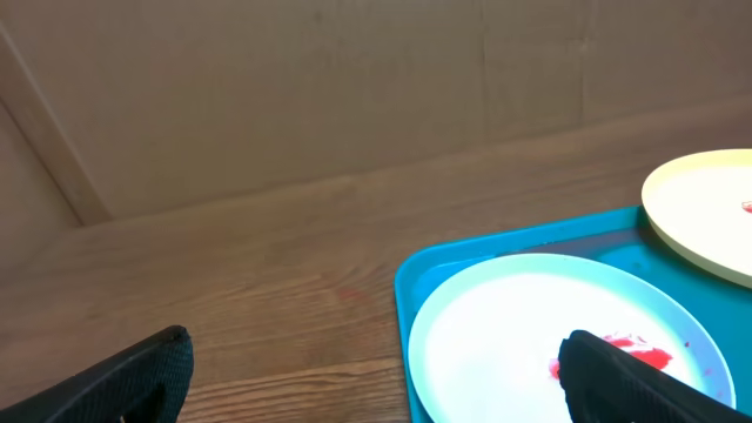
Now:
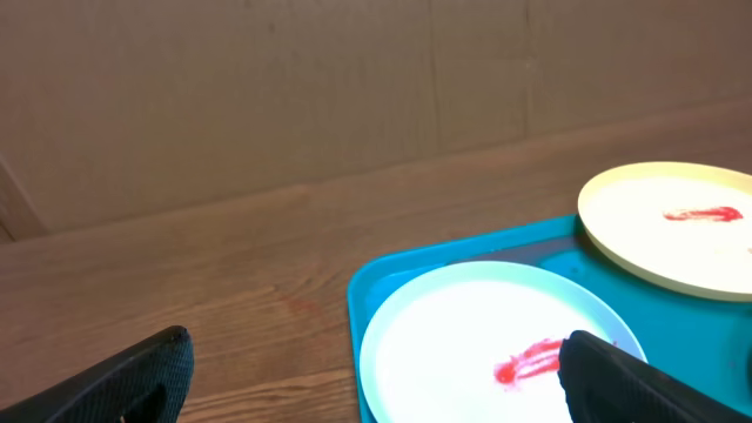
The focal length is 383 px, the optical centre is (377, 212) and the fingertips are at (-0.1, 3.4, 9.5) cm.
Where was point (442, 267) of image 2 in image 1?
[492, 259]
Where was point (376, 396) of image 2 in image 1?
[425, 387]
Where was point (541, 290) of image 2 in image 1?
[600, 286]
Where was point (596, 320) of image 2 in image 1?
[664, 319]
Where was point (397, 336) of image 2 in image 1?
[446, 328]
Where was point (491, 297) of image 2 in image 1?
[545, 291]
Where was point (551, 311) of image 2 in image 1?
[611, 308]
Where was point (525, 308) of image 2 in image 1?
[583, 303]
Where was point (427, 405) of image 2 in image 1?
[478, 399]
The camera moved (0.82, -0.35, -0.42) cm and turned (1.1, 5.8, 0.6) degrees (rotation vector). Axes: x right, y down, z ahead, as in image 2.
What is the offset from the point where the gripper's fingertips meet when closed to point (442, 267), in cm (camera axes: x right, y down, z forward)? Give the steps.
Match in image 1: (492, 259)
Lens distortion: small
Corrected for the turn = (492, 259) rotated by (-1.1, -5.8, -0.6) degrees = (452, 264)
Shift in x = 452 - 442 = 10 px
Pixels from centre = 452 - 377 = 75 px
Depth = (focal length * move right - pixels from centre * move ahead) / shift = (383 * 0.82 - 75 * (-0.42)) / 10 = (314.06 - (-31.5)) / 10 = 345.56 / 10 = 34.6 cm
Right of the camera = (x - centre x) * depth / focal length = (442 - 377) * 34.6 / 383 = 5.9 cm
Down from the camera = (y - centre y) * depth / focal length = (267 - 212) * 34.6 / 383 = 5.0 cm
Offset = (right, down, depth) - fingertips = (5.9, 5.0, 34.6) - (-0.1, 3.4, 9.5) = (6.0, 1.6, 25.1) cm
Would the fingertips close on that exact spot? no
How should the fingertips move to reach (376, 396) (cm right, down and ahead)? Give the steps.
Match in image 1: (425, 387)
Lens distortion: small
Corrected for the turn = (425, 387) rotated by (-1.1, -5.8, -0.6) degrees = (388, 394)
Shift in x = 388 - 376 = 12 px
Pixels from centre = 388 - 377 = 11 px
Depth = (focal length * move right - pixels from centre * move ahead) / shift = (383 * 0.82 - 11 * (-0.42)) / 12 = (314.06 - (-4.62)) / 12 = 318.68 / 12 = 26.6 cm
Right of the camera = (x - centre x) * depth / focal length = (376 - 377) * 26.6 / 383 = -0.1 cm
Down from the camera = (y - centre y) * depth / focal length = (396 - 212) * 26.6 / 383 = 12.8 cm
Offset = (right, down, depth) - fingertips = (-0.1, 12.8, 26.6) - (-0.1, 3.4, 9.5) = (0.0, 9.4, 17.1) cm
Would the fingertips close on that exact spot? no
